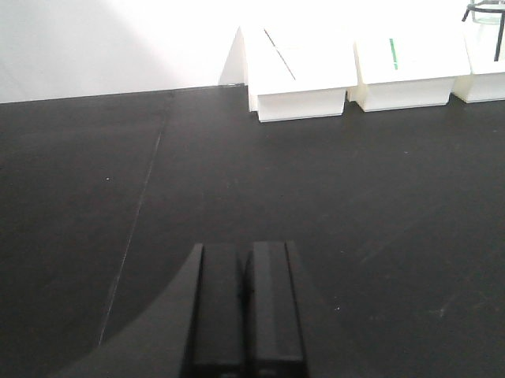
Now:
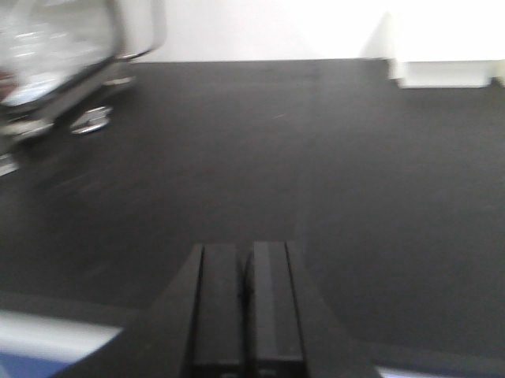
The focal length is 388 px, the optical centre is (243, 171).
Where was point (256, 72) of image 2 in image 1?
[98, 113]
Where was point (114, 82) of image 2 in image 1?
out of view
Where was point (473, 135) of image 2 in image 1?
[333, 184]
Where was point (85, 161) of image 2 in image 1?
out of view
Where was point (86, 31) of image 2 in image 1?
out of view
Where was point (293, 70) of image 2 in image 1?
[143, 106]
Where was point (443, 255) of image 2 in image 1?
out of view
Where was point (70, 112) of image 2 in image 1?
out of view
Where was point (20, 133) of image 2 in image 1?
out of view
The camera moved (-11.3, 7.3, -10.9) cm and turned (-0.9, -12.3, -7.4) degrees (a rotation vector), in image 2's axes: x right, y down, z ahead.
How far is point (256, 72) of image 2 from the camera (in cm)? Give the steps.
Match in image 1: (98, 113)
Lens distortion: small
With the camera's turn undone = (98, 113) rotated by (0.9, 12.3, 7.4) degrees = (195, 98)
Parallax in x = 195 - 256 = -61 px
Pixels from centre = 195 - 243 = -48 px
Depth = (focal length * move right - pixels from centre * move ahead) / parallax = (388 * (-11.3) - (-48) * (-10.9)) / (-61) = (-4384.4 - 523.2) / (-61) = -4907.6 / (-61) = 80.5 cm
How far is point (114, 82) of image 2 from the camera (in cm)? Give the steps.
Match in image 1: out of view, so can't triangulate
Depth by eye ≈ 77.0 cm
